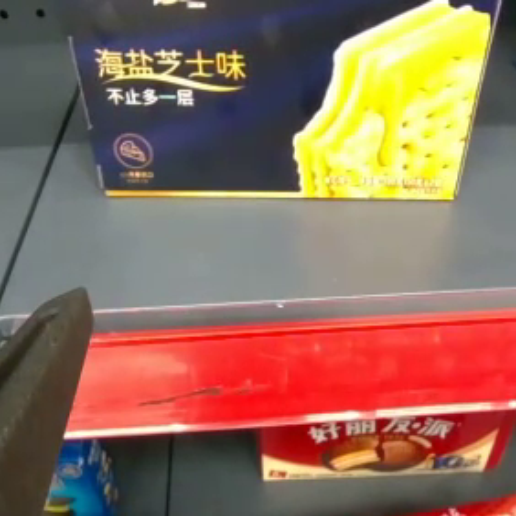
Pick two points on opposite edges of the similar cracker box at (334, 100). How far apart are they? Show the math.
Actual span: about 15.4 cm
Edge pixels: (83, 100), (476, 100)
Span in pixels = 476 - 83 = 393 px
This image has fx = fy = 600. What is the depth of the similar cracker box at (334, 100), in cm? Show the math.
Distance from the camera = focal length * actual span / span in pixels = 600 * 15.4 / 393 = 23.5 cm
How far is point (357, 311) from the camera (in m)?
0.221
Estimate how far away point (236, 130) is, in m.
0.243
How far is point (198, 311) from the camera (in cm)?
21.8
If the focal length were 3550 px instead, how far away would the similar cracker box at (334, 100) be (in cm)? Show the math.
Distance from the camera = focal length * actual span / span in pixels = 3550 * 15.4 / 393 = 139.1 cm
